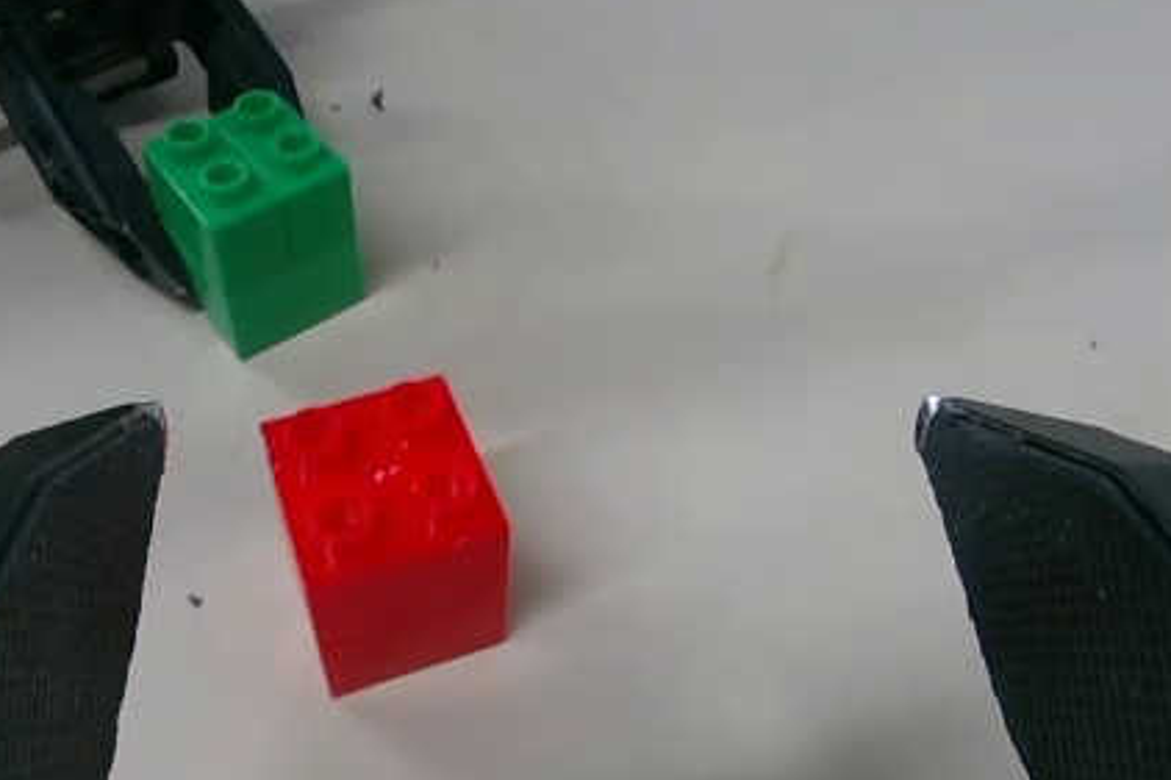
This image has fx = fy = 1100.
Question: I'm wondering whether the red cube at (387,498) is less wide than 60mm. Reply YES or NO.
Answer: YES.

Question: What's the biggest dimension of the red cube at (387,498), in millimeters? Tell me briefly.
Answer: The span of the red cube at (387,498) along its longest direction is 43mm.

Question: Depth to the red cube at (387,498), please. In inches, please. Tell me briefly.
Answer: From where the picture was taken, the red cube at (387,498) is about 6.5in away.

